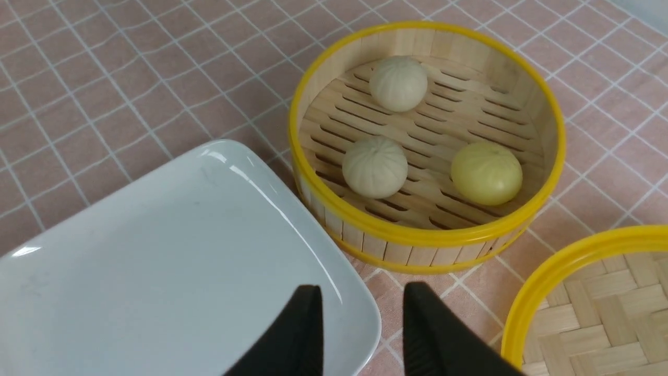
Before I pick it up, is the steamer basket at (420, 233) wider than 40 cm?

No

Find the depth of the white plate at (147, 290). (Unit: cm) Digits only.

37.6

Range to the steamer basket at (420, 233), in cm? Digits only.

33.5

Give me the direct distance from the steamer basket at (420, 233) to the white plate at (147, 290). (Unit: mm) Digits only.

219

